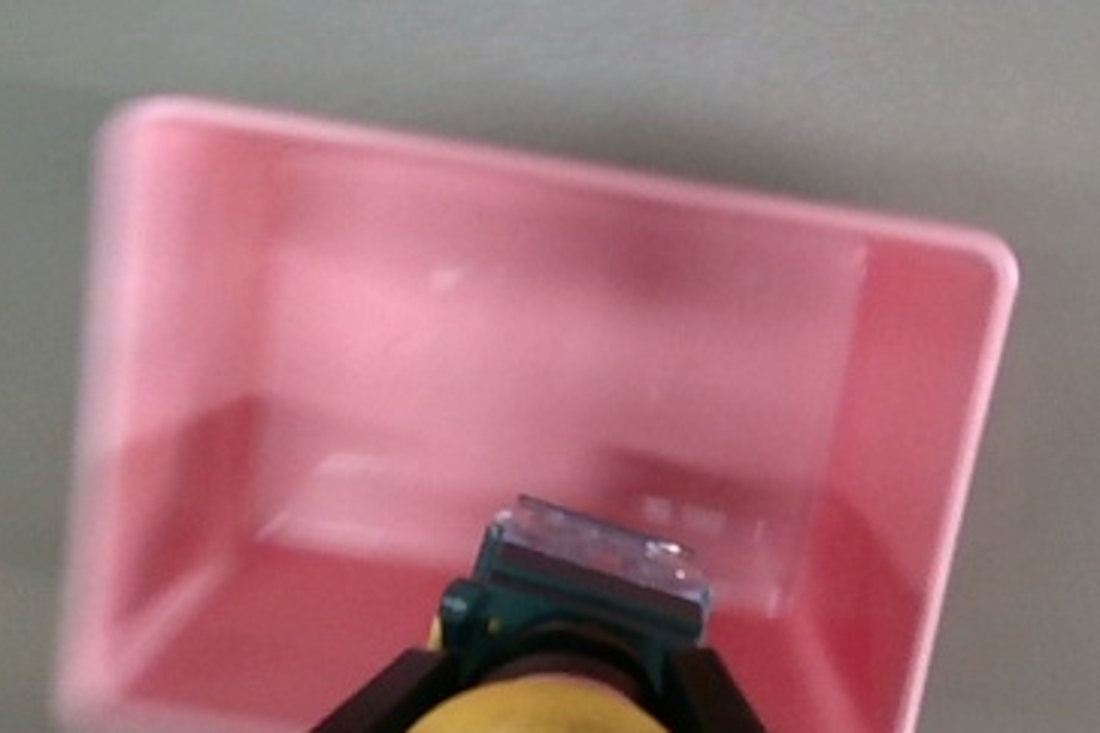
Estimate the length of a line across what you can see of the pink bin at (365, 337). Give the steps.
Physical size ≈ 14.4 cm
Edge pixels: (84, 412), (954, 536)
Size in the image = √((954 - 84)² + (536 - 412)²) = 879 px
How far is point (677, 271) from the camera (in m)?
0.26
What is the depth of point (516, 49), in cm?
24.7
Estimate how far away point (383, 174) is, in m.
0.25
